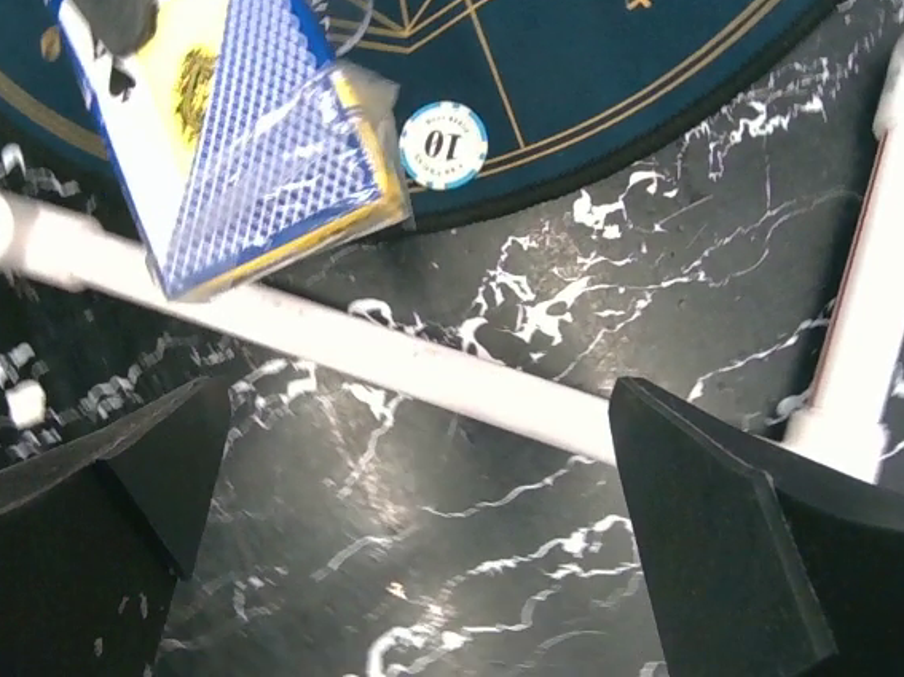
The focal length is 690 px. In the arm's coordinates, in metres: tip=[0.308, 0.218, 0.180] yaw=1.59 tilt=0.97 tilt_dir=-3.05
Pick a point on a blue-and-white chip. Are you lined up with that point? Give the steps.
Blue-and-white chip: at (442, 142)
Where the gripper would land if it went straight down: (455, 379)
Error right in the picture: about -0.005 m
Error up in the picture: about 0.106 m
Picture right, in the arm's axes = (cos(yaw), sin(yaw)) = (cos(1.59), sin(1.59)) = (-0.019, 1.000)
Picture up, in the arm's axes = (-sin(yaw), cos(yaw)) = (-1.000, -0.019)
Move = error right * picture right + error up * picture up = -0.005 * (-0.019, 1.000) + 0.106 * (-1.000, -0.019) = (-0.106, -0.007) m
Target = tip + move = (0.308, 0.218) + (-0.106, -0.007) = (0.202, 0.211) m
Distance to move = sqrt((-0.106)^2 + (-0.007)^2) = 0.106 m
Lined up (within 0.02 m)? 0.106 >= 0.02, so no
